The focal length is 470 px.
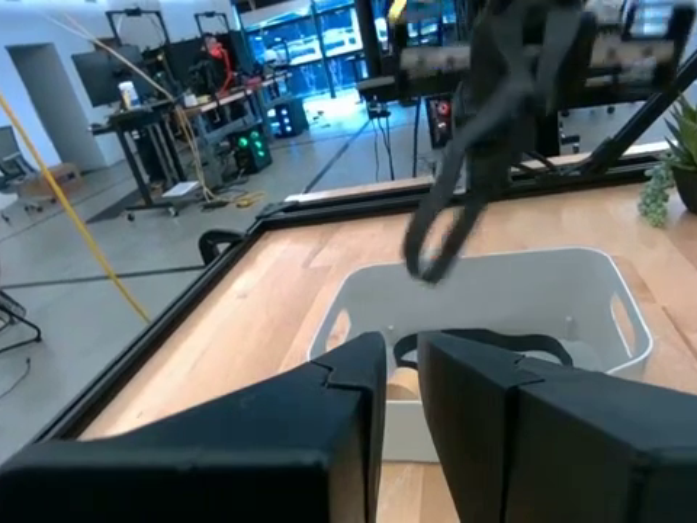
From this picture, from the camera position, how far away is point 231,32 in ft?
14.483

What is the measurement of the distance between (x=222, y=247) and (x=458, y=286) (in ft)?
1.500

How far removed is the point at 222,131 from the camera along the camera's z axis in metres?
4.426

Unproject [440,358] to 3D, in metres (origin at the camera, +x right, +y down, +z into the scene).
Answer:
(0.019, 0.020, 0.096)

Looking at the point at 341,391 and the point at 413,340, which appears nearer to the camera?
the point at 341,391

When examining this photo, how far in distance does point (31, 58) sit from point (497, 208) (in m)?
5.991

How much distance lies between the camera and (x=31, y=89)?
16.823 feet

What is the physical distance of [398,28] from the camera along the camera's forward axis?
1.061 feet

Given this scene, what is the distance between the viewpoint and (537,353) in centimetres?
35.3

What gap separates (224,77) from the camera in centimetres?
438.0

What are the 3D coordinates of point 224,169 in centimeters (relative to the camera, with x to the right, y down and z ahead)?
(-120.4, -89.4, 458.1)

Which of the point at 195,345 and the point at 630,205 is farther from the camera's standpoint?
the point at 630,205

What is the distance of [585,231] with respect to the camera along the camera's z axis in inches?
20.90

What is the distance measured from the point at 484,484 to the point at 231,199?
422.2 cm

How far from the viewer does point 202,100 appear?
4265mm

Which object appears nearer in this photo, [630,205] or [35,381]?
[630,205]

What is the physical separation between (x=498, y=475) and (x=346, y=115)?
4.934 meters

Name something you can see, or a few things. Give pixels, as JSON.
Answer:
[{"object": "black rubber band", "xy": [456, 204]}]
